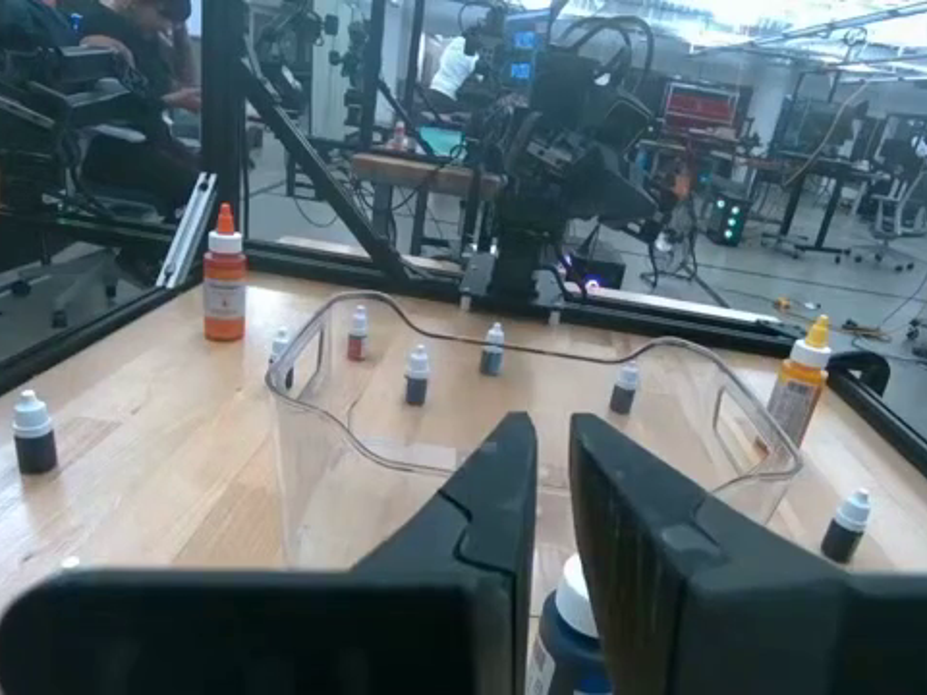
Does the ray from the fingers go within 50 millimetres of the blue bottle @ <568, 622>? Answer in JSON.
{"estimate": false}

